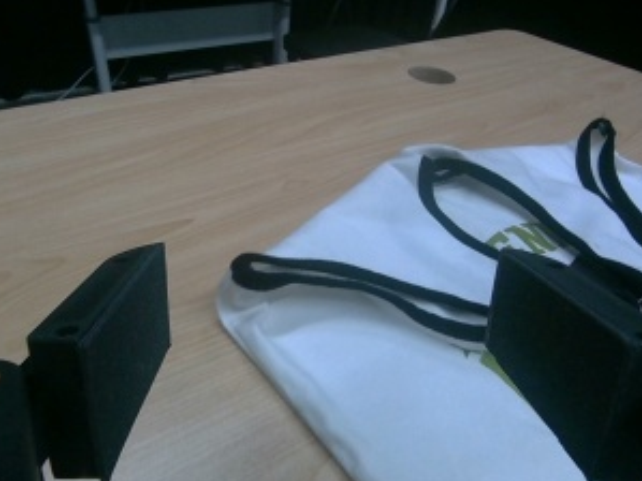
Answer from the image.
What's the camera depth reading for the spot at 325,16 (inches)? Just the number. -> 74.0
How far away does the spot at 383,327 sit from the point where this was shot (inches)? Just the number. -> 8.6
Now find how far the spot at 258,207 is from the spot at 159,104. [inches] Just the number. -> 6.4
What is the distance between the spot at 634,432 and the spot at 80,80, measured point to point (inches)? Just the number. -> 83.7
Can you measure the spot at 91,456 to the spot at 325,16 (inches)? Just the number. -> 80.4
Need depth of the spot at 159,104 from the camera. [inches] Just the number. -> 14.9
